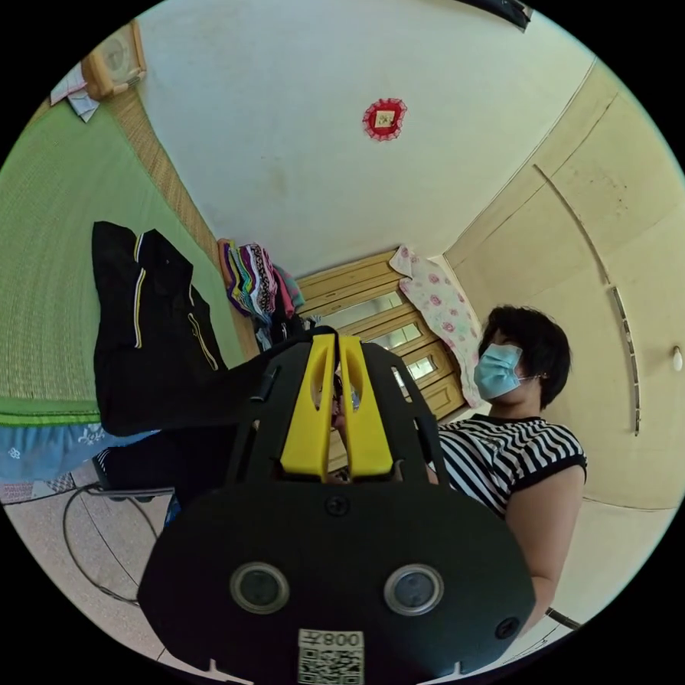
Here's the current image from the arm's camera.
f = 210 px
How far do you reckon the surface at <438, 256> is from the surface at <266, 442>? Use feet.

12.6

how far away is the flowered cloth at pixel <441, 314> from the camera in this shot
Use feet.

7.0

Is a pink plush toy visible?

Nope

Figure out whether the surface at <396, 430> or the surface at <356, 183> is nearer the camera.

surface at <396, 430>

